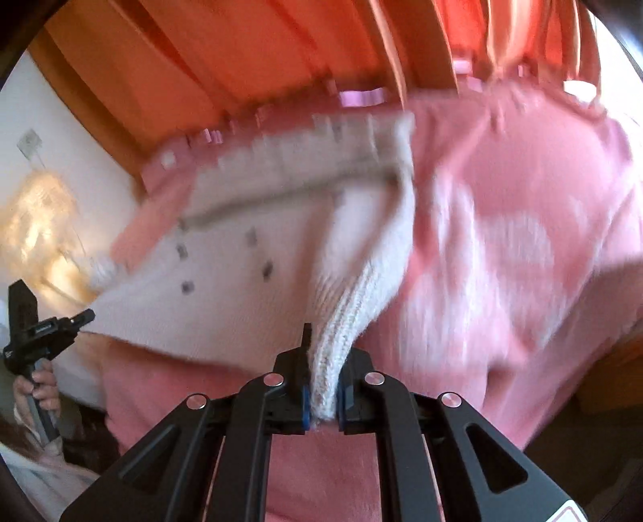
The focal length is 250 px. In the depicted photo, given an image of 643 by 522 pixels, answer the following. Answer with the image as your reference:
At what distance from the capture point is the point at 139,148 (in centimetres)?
62.6

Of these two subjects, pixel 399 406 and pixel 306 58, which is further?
pixel 306 58

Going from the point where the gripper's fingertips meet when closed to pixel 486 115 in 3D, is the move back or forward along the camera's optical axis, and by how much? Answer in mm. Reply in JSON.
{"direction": "forward", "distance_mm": 242}

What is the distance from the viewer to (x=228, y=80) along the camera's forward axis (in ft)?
1.683

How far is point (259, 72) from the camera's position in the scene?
50.3cm

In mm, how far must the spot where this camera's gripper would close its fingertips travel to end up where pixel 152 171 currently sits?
875

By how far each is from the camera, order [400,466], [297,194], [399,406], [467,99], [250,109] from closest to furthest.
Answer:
[400,466] → [399,406] → [297,194] → [467,99] → [250,109]

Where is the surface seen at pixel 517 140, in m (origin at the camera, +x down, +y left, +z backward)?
(-0.254, -0.380, -0.319)

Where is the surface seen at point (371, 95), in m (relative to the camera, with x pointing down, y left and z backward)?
(-0.442, -0.125, -0.504)

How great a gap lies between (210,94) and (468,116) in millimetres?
688

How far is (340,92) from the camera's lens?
529 mm

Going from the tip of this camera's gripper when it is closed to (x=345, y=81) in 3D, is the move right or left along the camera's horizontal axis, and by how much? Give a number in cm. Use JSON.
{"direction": "right", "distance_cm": 5.8}

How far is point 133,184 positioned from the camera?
0.729 metres

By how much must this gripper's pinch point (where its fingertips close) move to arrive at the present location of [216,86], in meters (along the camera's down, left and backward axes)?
(-0.569, 0.308, -0.390)

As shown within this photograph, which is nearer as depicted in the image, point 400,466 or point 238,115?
point 400,466

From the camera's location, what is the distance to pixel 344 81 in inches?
19.49

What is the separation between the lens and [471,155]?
32.8cm

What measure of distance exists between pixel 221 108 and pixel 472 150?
0.687 metres

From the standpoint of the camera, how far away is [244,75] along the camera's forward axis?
0.505 metres

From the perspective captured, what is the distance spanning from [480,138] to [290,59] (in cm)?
50.3

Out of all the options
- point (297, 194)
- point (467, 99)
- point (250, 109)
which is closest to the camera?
point (297, 194)

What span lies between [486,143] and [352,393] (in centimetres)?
47.7

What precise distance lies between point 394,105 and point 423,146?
8.36 inches

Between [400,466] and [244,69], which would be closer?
[400,466]

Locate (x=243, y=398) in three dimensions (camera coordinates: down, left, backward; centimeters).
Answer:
(4.0, 2.4, -6.6)

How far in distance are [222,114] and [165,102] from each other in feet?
0.643

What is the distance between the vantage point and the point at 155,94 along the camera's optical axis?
1.544 ft
